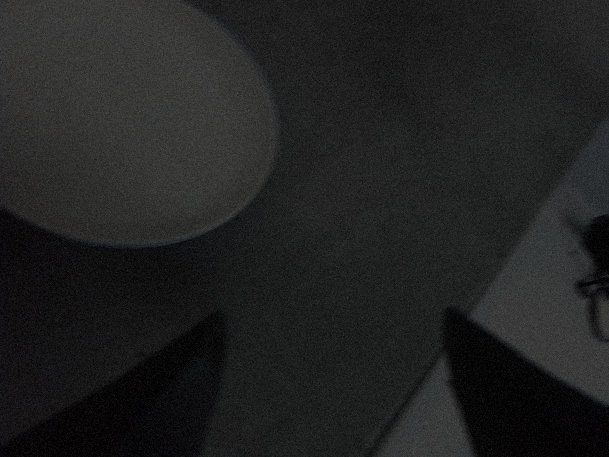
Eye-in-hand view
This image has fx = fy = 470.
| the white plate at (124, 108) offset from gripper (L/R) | Left: 140 mm. |
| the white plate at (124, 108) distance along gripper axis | 207 mm. |
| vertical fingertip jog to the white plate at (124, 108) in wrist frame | Up: 27 mm. |
